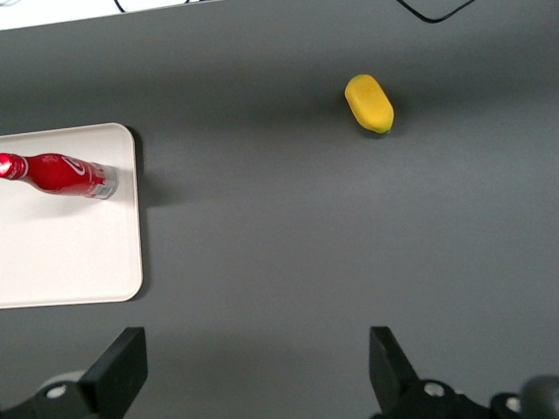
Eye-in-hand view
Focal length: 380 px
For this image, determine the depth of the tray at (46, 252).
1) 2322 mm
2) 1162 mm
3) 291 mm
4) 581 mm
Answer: 4) 581 mm
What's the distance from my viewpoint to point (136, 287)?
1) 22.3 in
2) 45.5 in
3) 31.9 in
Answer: 1) 22.3 in
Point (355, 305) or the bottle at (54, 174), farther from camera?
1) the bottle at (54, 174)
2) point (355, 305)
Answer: 2) point (355, 305)
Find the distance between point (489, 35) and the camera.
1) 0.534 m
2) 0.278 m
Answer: 1) 0.534 m
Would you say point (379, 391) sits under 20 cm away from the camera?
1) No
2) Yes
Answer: 2) Yes
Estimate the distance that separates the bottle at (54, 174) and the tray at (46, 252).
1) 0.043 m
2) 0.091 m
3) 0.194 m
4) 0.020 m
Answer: 3) 0.194 m
